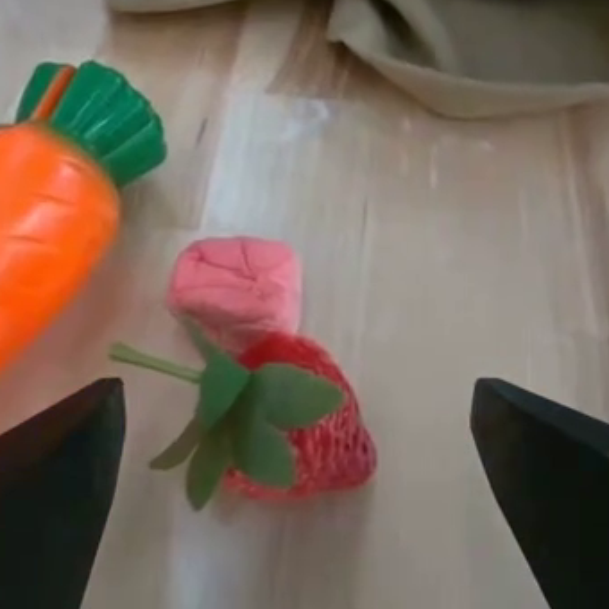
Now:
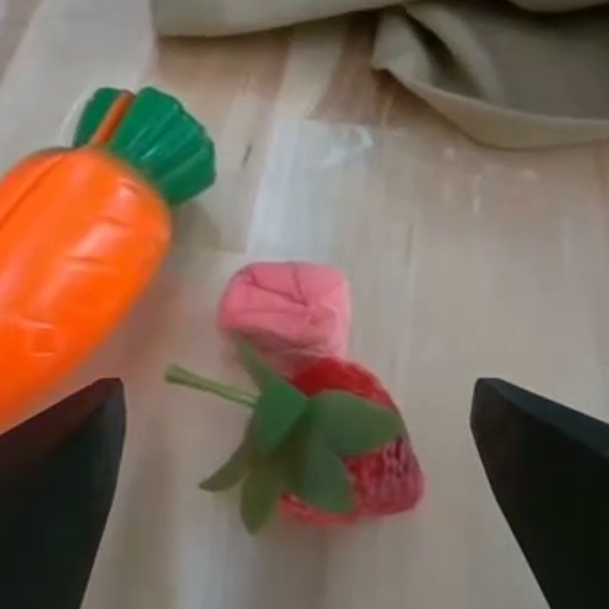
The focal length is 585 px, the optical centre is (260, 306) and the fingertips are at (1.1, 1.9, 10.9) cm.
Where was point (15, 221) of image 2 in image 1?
out of view
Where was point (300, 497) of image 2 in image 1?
[244, 472]
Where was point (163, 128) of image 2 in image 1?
[107, 103]
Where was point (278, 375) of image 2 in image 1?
[223, 350]
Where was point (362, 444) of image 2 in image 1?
[304, 416]
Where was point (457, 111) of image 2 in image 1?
[413, 82]
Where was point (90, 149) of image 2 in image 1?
[29, 126]
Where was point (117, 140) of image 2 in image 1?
[58, 116]
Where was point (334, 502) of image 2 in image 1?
[277, 476]
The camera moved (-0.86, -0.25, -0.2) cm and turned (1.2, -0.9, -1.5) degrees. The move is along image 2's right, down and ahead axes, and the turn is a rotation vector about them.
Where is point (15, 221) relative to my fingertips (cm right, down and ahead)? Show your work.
Same point in image 1: out of view, so can't triangulate
Depth ≈ 11.1 cm
Right of the camera = (x - centre x) · depth / focal length = (15 - 260) · 11.1 / 585 = -4.6 cm
Down from the camera = (y - centre y) · depth / focal length = (221 - 306) · 11.1 / 585 = -1.6 cm
Offset = (right, down, depth) - fingertips = (-4.6, -1.6, 11.1) - (1.1, 1.9, 10.9) = (-5.7, -3.5, 0.2) cm
Would closing now pinch that exact spot? no
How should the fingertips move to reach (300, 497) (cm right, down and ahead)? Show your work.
Same point in image 1: (244, 472)
Lens distortion: small
With the camera's turn undone = (244, 472) rotated by (-1.2, 0.9, 1.5) degrees = (249, 485)
Disparity in x = 249 - 300 = -51 px
Pixels from centre = 249 - 260 = -11 px
Depth = (focal length · move right - pixels from centre · move ahead) / disparity = (585 · (-0.86) - (-11) · (-0.2)) / (-51) = (-503.1 - 2.2) / (-51) = -505.3 / (-51) = 9.9 cm
Right of the camera = (x - centre x) · depth / focal length = (300 - 260) · 9.9 / 585 = 0.7 cm
Down from the camera = (y - centre y) · depth / focal length = (497 - 306) · 9.9 / 585 = 3.2 cm
Offset = (right, down, depth) - fingertips = (0.7, 3.2, 9.9) - (1.1, 1.9, 10.9) = (-0.4, 1.3, -1.0) cm
Would closing now pinch that exact spot? yes
